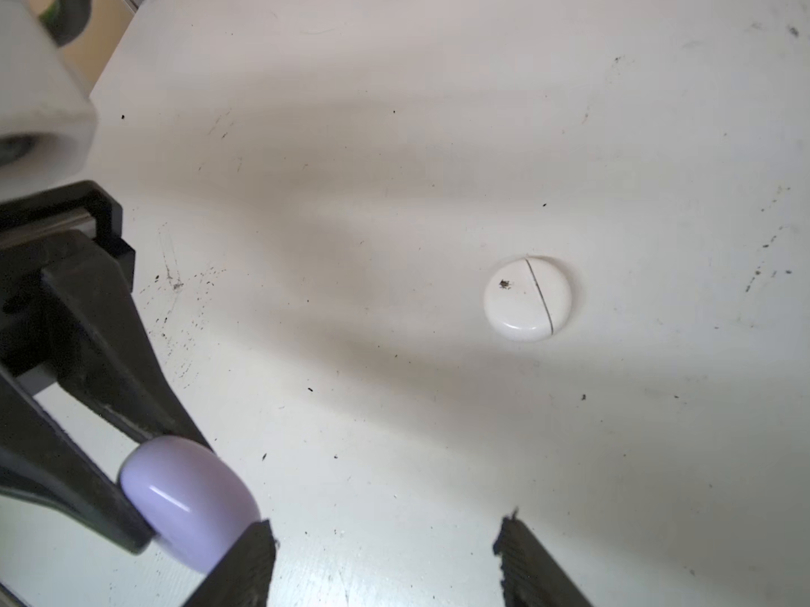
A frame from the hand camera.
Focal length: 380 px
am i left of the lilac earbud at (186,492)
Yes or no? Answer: no
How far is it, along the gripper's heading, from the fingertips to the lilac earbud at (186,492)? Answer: 1.9 cm
